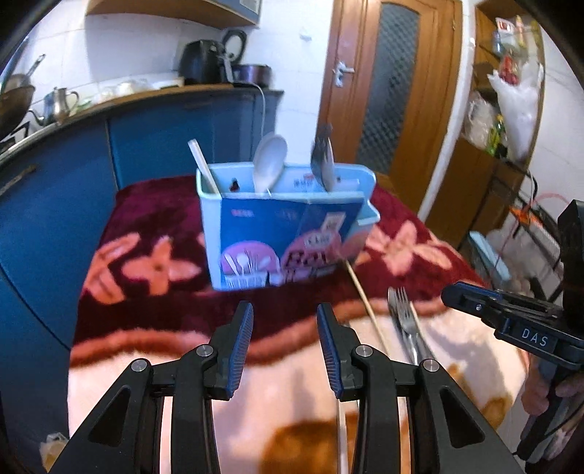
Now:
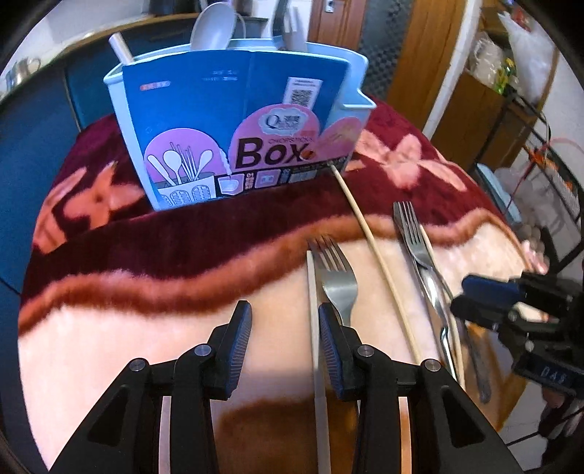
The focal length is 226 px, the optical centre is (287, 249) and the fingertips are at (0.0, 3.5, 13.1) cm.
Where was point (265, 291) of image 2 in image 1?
[303, 351]
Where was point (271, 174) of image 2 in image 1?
[305, 271]
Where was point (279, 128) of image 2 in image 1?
[316, 244]
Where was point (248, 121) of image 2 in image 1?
[298, 241]
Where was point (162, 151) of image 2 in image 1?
[236, 254]
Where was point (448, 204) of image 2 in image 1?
[434, 283]
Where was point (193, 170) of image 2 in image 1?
[254, 268]
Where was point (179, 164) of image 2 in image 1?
[246, 263]
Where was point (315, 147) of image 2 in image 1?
[337, 253]
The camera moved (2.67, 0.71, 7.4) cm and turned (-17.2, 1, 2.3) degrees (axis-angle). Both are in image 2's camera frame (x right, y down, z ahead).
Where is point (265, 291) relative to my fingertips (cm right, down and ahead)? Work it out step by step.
Same point in image 1: (303, 351)
Lens distortion: too large to triangulate
Estimated depth: about 12.8 cm
Right of the camera = (x - centre x) * depth / focal length = (265 - 287) * 12.8 / 226 = -1.2 cm
Down from the camera = (y - centre y) * depth / focal length = (291 - 249) * 12.8 / 226 = 2.4 cm
From the fingertips = (right, down, depth) - fingertips = (-1.2, 2.4, 12.8) - (0.0, 3.5, 13.1) = (-1.2, -1.1, -0.3) cm
Would the fingertips close on that exact spot? maybe
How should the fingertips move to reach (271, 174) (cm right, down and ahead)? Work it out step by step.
Same point in image 1: (305, 271)
Lens distortion: small
Corrected for the turn = (305, 271) rotated by (17.2, -1, -2.3) degrees = (301, 202)
Disparity in x = 301 - 271 = 30 px
Pixels from centre = 301 - 287 = 14 px
Depth = (focal length * move right - pixels from centre * move ahead) / disparity = (226 * 2.67 - 14 * 7.4) / 30 = (603.42 - 103.6) / 30 = 499.82 / 30 = 16.7 cm
Right of the camera: about -1.2 cm
Down from the camera: about -5.8 cm
From the fingertips = (right, down, depth) - fingertips = (-1.2, -5.8, 16.7) - (0.0, 3.5, 13.1) = (-1.2, -9.3, 3.6) cm
Would the fingertips close on that exact spot? no
